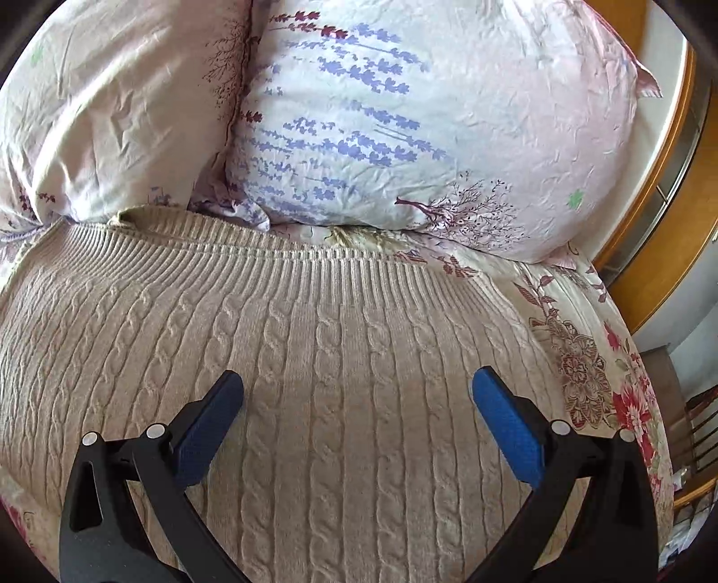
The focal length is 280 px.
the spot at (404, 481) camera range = 9.8 cm.
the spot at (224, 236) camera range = 19.5 cm.
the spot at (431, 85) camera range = 14.1 cm.
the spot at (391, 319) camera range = 17.1 cm.
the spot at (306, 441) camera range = 10.4 cm.
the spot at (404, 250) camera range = 24.4 cm.
